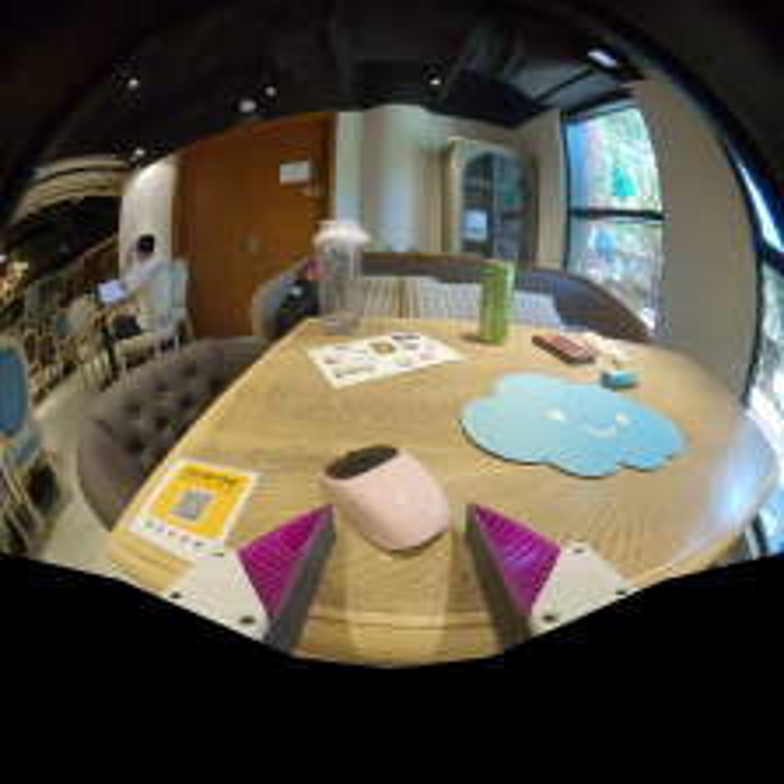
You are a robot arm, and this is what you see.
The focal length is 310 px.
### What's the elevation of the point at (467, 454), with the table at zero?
Its height is 0.0 centimetres.

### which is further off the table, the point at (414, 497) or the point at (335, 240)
It's the point at (335, 240).

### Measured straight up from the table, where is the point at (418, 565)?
Its height is 0.0 centimetres.

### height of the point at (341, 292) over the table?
Its height is 8.7 centimetres.

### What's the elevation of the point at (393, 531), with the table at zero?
It's 1.7 centimetres up.

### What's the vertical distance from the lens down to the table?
The camera is at 17.5 centimetres.

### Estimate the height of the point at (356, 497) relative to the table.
Its height is 2.4 centimetres.

